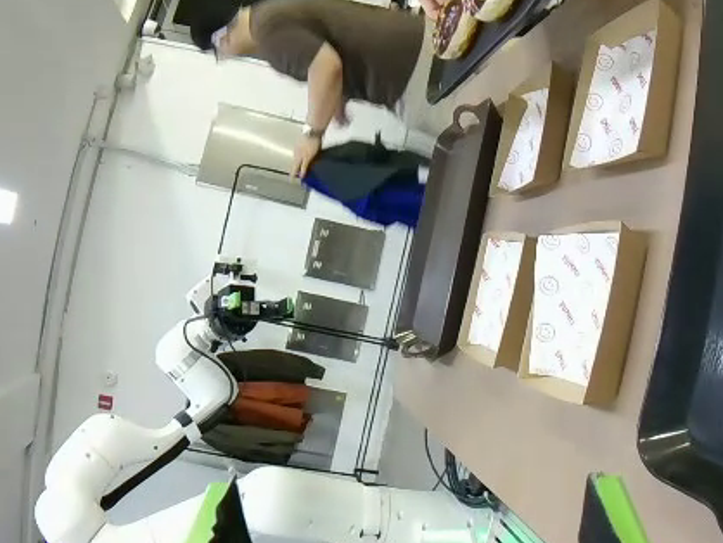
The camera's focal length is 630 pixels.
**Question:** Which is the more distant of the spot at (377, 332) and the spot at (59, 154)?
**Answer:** the spot at (377, 332)

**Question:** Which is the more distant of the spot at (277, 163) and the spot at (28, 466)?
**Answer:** the spot at (277, 163)

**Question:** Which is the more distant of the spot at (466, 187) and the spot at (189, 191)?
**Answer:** the spot at (189, 191)

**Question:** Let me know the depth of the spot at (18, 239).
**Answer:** 9.9 feet

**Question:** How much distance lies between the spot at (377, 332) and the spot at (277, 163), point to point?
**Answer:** 4.5 feet

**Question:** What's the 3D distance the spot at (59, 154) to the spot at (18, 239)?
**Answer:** 1.9 feet

